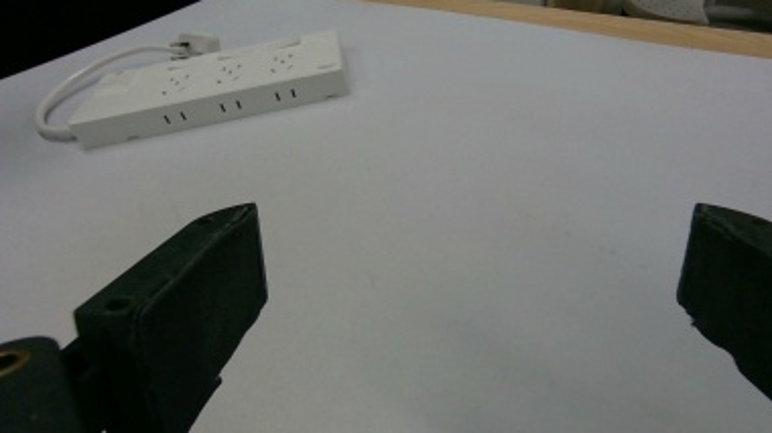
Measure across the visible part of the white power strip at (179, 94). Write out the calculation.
Actual size ≈ 21.4 cm
Edges: (71, 116), (342, 62)
Size in pixels = √((342 - 71)² + (116 - 62)²) = 276 px
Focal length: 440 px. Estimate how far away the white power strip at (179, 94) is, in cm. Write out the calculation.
Depth = focal length × actual size / size in pixels = 440 × 21.4 / 276 = 34.1 cm
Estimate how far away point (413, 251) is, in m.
0.228
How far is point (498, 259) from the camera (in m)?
0.218
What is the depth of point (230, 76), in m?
0.358
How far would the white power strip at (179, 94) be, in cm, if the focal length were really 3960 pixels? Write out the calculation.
Depth = focal length × actual size / size in pixels = 3960 × 21.4 / 276 = 307.0 cm
